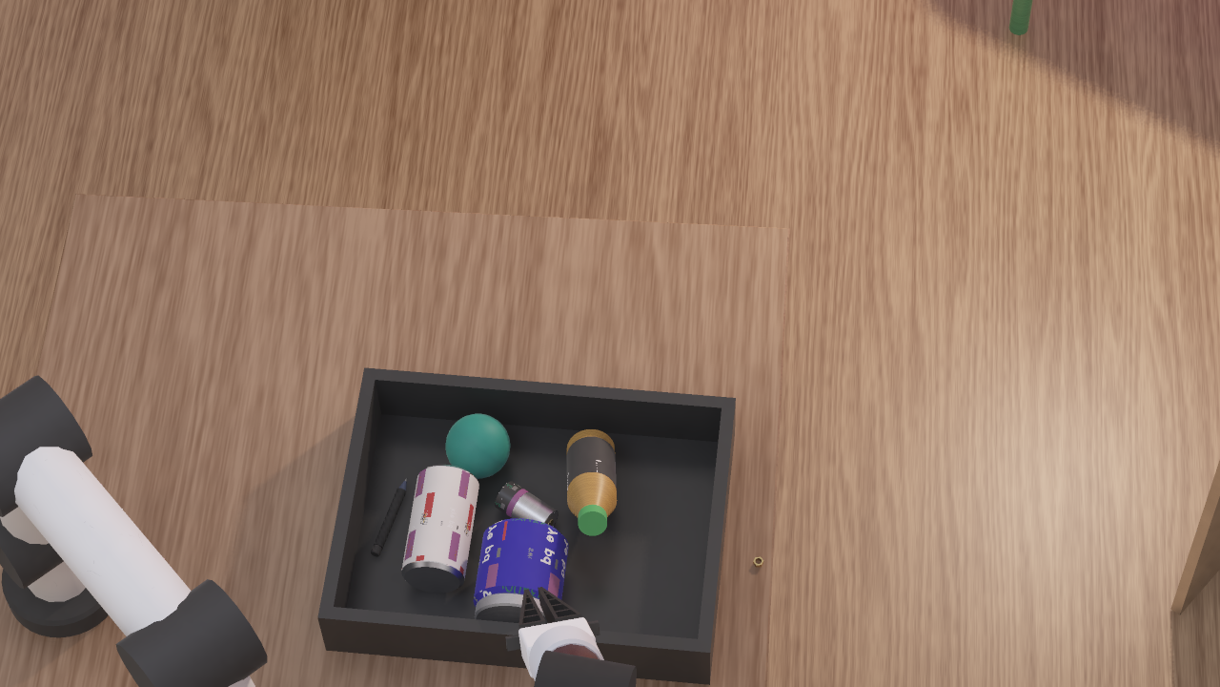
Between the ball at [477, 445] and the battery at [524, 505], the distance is 0.3 feet.
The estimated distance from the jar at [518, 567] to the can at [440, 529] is 0.3 feet.
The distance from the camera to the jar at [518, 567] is 9.1 feet.
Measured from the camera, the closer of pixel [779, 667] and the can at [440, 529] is the can at [440, 529].
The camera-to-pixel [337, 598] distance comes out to 9.2 feet.
